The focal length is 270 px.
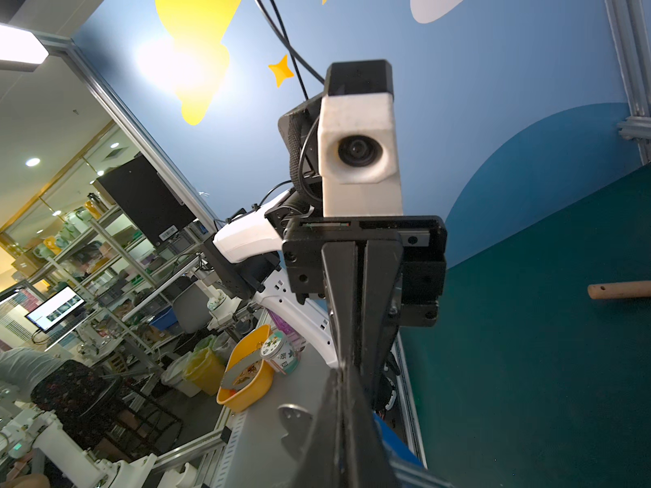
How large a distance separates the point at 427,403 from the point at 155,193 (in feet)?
2.82

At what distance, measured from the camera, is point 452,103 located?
605 millimetres

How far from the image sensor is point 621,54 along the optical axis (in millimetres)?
524

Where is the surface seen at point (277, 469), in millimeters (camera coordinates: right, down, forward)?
(-96, 432, 609)

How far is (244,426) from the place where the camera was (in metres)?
0.77

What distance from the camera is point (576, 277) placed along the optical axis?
0.50m

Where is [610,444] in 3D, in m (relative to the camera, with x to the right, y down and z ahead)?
(0.348, 0.228, 0.335)

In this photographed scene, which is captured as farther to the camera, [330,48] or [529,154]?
[529,154]

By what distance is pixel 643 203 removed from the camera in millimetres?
516

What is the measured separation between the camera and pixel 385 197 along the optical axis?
152mm

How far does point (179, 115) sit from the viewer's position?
669 mm

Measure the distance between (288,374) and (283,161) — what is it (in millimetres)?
554

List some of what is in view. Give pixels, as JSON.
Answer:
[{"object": "tag", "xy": [390, 433]}, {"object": "keyring", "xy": [295, 422]}]

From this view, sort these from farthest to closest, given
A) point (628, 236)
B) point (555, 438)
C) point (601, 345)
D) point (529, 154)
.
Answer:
point (529, 154) → point (628, 236) → point (601, 345) → point (555, 438)

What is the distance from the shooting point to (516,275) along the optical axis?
583 mm

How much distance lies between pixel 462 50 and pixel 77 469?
4.310 ft

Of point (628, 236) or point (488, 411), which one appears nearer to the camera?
point (488, 411)

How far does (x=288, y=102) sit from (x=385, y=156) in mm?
603
